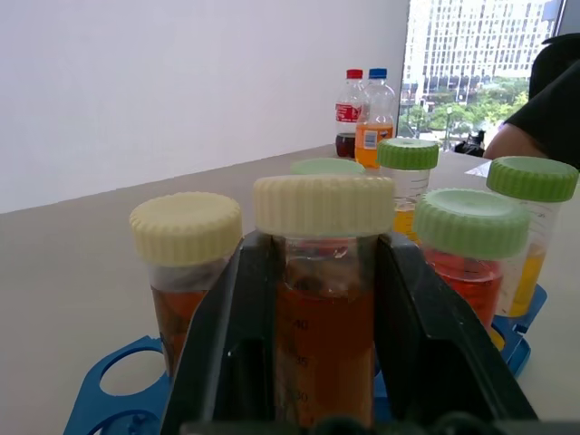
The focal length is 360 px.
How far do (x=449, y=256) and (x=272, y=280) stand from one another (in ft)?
0.248

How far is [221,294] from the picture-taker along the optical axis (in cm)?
7.2

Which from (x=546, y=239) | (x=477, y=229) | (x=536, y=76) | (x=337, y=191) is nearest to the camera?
(x=337, y=191)

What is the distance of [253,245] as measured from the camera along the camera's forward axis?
8.2 cm

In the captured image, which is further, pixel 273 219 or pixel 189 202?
pixel 189 202

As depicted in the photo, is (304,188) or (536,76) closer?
(304,188)

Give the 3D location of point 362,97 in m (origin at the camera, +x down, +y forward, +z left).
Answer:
(-0.213, 0.619, -0.130)

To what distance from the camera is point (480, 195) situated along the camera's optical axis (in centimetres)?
13.2

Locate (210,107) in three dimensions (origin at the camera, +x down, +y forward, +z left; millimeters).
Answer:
(-252, 798, 173)

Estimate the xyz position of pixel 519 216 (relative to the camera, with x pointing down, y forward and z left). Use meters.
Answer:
(-0.001, 0.117, -0.078)

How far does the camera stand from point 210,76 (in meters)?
0.774

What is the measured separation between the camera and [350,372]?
9.0cm

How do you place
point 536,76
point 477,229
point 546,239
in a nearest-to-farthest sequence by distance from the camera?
point 477,229 < point 546,239 < point 536,76

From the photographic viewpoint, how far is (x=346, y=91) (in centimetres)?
65.5

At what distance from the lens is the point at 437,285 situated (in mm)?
69

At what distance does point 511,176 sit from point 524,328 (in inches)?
3.18

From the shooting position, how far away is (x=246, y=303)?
65 mm

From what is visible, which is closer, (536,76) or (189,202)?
(189,202)

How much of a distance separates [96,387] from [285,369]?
98 millimetres

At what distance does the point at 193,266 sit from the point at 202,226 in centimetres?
1.5

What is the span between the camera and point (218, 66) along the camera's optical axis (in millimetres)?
779
